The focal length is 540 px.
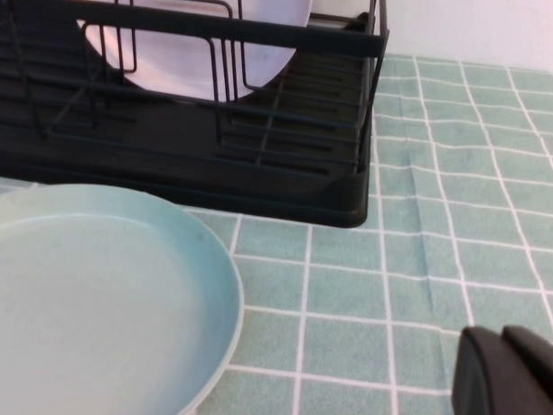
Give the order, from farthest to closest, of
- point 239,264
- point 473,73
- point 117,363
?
point 473,73
point 239,264
point 117,363

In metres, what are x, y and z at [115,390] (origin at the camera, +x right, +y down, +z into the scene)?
(-0.079, 0.090, 0.269)

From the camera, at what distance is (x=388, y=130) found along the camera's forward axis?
49.7cm

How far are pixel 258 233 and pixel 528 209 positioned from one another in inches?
8.15

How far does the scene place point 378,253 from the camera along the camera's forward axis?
366 millimetres

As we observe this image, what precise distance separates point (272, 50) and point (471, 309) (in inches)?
10.09

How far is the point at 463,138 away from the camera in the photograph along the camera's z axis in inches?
19.36

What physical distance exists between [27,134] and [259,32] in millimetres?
205

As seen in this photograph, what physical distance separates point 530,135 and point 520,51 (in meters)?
0.16

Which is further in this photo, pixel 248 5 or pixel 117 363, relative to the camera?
pixel 248 5

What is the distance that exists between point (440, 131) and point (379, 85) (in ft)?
0.33

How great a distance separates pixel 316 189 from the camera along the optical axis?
0.39 m

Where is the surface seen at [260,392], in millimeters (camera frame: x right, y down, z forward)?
(-8, 94, 277)

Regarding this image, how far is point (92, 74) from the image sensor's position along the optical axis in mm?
480

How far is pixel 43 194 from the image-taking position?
351mm

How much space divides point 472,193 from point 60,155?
312mm

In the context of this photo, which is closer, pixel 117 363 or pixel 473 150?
pixel 117 363

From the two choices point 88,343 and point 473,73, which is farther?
point 473,73

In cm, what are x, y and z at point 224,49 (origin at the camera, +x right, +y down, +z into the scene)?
(-4.0, -12.2, 42.4)

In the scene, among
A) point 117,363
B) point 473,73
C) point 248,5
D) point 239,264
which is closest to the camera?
point 117,363

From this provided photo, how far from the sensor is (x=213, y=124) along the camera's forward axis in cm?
45.1

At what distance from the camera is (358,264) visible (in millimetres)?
356

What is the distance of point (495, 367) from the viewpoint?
9.4cm
